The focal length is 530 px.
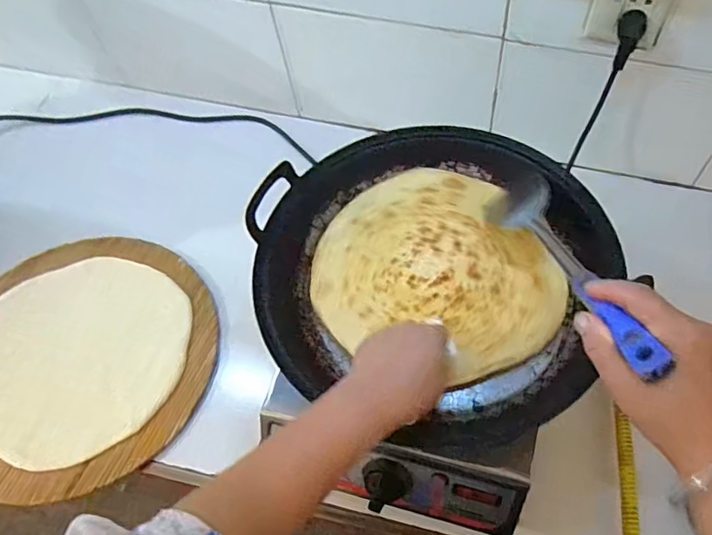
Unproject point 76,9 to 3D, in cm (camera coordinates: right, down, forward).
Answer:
(-45.7, -42.6, 98.5)

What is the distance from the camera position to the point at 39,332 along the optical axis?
2.545ft

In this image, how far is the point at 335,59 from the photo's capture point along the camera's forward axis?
915mm

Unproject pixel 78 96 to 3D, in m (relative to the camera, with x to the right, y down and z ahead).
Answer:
(-0.501, -0.310, 1.079)

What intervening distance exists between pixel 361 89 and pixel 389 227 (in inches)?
15.98

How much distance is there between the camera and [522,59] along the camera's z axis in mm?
732

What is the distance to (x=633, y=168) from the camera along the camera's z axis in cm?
79.6

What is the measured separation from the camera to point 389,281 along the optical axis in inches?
23.07

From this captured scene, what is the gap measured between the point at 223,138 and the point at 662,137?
933 mm

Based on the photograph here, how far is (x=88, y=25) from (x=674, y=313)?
1053mm

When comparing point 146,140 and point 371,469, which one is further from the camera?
point 146,140

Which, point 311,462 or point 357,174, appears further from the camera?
point 357,174

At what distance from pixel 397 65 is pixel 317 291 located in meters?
0.470

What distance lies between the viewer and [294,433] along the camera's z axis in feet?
1.262

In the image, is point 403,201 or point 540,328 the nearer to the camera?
point 540,328

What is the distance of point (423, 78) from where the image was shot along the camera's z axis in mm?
866

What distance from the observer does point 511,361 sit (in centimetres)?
52.3

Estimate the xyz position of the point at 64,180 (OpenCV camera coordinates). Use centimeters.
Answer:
(-56.5, -16.7, 114.7)

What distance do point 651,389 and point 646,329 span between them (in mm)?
37

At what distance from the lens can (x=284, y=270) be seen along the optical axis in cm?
59.5

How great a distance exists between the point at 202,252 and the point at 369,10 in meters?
0.744

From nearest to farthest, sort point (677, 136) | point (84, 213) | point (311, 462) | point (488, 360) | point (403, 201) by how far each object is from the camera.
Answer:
point (311, 462) < point (488, 360) < point (403, 201) < point (677, 136) < point (84, 213)

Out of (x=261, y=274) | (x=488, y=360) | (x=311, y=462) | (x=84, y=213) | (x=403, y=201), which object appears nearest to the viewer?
(x=311, y=462)
